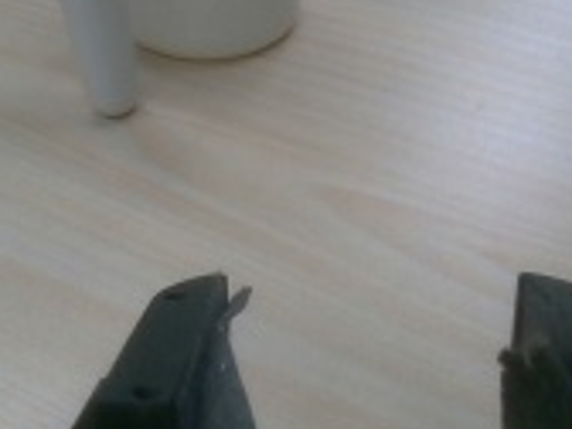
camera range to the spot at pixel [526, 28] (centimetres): 29.6
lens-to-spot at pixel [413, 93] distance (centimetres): 26.2
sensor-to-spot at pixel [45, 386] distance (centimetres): 17.2
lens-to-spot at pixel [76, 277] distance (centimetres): 19.7
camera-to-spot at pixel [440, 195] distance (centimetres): 22.3
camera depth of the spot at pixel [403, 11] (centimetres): 30.3
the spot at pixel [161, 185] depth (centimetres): 22.4
